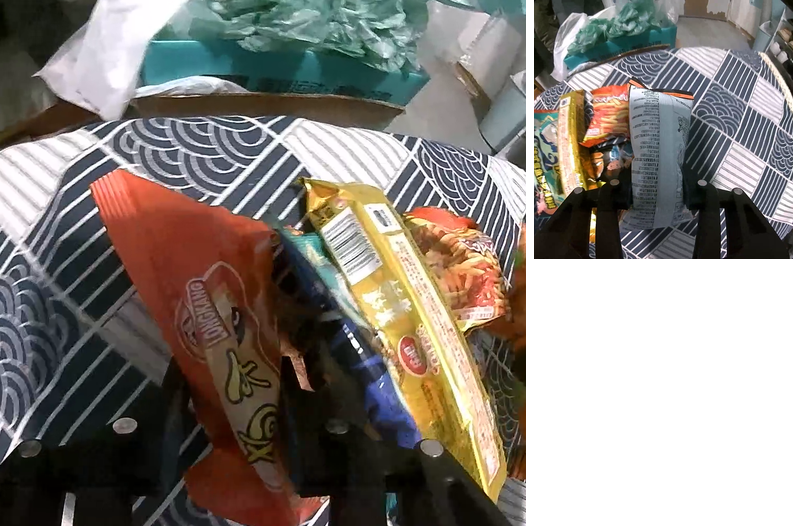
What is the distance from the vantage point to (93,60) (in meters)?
0.226

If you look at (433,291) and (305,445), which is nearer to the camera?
(305,445)

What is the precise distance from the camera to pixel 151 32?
0.216 metres

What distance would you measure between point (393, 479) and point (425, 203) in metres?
0.201

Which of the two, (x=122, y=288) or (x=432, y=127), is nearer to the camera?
(x=122, y=288)

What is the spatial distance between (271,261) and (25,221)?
0.135 meters

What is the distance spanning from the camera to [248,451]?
8.3 centimetres

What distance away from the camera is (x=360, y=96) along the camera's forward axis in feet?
1.114

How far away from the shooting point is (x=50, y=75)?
0.796ft

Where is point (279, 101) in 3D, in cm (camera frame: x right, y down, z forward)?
(2.2, -17.4, 31.6)

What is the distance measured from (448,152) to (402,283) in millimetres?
171

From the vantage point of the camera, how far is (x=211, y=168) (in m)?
0.170

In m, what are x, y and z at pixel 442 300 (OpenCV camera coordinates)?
(0.083, 0.016, 0.131)

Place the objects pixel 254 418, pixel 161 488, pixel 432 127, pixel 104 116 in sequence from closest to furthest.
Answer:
pixel 161 488, pixel 254 418, pixel 104 116, pixel 432 127

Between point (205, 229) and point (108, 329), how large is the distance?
0.213 ft

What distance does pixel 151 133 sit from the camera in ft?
0.542

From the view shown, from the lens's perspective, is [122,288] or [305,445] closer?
[305,445]

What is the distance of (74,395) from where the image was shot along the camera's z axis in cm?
11.1

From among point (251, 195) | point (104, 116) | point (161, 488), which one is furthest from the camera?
point (104, 116)

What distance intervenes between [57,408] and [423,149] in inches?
11.18

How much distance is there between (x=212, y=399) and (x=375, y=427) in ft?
0.165

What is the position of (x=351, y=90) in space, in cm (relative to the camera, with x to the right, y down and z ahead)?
(10.6, -19.9, 32.6)

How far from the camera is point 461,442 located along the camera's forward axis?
0.361ft
